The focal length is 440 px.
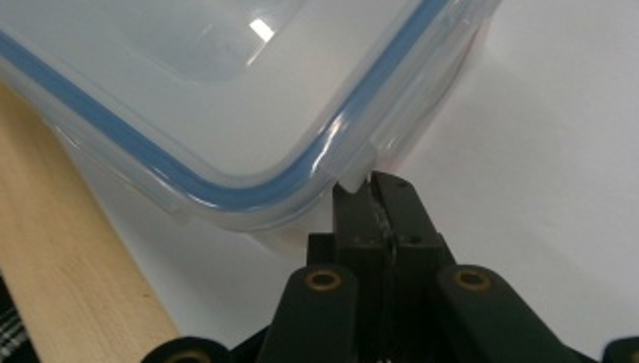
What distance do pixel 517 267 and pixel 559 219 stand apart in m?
0.021

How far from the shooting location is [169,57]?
0.184 metres

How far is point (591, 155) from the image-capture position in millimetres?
140

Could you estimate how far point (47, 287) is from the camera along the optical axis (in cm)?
16.2

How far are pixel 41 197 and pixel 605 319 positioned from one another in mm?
203

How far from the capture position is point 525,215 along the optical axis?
13.7 centimetres

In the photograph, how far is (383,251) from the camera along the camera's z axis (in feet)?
0.263

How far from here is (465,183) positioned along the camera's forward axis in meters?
0.144

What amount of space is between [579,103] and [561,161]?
0.024 metres

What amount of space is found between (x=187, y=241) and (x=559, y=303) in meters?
0.122

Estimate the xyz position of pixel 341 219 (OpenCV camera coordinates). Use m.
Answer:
(0.005, 0.008, 0.090)

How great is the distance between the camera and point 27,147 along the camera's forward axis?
186mm

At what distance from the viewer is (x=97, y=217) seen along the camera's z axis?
167mm

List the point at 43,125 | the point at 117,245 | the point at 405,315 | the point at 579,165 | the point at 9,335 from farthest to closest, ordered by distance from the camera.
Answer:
the point at 9,335
the point at 43,125
the point at 117,245
the point at 579,165
the point at 405,315

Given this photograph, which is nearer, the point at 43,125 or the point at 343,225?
the point at 343,225

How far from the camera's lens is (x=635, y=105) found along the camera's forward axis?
0.472 ft

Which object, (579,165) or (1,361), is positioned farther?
(1,361)

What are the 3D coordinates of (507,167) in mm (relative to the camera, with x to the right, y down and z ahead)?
(63, -5, 144)

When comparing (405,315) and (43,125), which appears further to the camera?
(43,125)

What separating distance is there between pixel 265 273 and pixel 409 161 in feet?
0.204

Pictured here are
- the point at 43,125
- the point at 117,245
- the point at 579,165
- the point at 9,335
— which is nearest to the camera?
the point at 579,165

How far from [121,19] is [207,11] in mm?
37

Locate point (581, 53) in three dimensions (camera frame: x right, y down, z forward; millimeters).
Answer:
(95, -47, 155)
